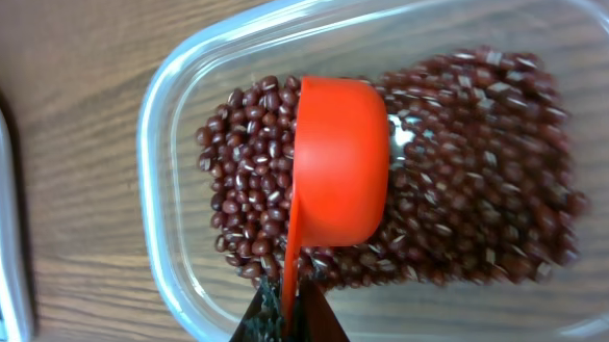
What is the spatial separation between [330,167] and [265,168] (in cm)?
4.4

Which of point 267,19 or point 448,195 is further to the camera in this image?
point 267,19

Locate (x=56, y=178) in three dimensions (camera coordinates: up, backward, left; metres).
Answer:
(-0.005, -0.238, 0.179)

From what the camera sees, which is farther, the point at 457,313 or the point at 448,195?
the point at 457,313

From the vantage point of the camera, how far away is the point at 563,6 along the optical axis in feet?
0.47

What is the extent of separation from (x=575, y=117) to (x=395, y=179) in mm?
82

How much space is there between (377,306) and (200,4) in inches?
7.72

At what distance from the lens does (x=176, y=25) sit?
8.07 inches

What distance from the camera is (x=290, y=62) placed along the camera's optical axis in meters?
0.18

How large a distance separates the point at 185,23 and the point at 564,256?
0.22 m

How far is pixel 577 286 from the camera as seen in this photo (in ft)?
0.47

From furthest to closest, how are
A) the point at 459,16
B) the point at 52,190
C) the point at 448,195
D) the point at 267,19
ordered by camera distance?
1. the point at 52,190
2. the point at 267,19
3. the point at 459,16
4. the point at 448,195

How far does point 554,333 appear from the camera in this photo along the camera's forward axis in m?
0.15

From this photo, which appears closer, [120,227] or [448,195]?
[448,195]

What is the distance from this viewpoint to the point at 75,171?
23.2 cm

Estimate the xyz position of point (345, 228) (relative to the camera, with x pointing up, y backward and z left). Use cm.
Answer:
(-1.8, -10.3, -1.2)

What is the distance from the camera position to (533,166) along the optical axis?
0.390ft

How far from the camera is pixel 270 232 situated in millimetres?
137

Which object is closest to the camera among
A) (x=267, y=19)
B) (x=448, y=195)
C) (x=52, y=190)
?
(x=448, y=195)

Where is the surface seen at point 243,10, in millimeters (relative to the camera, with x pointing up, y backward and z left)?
(91, -190, 35)

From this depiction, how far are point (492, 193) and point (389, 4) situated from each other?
0.337ft

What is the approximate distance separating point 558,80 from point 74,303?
31.4 cm

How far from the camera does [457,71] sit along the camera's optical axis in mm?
129
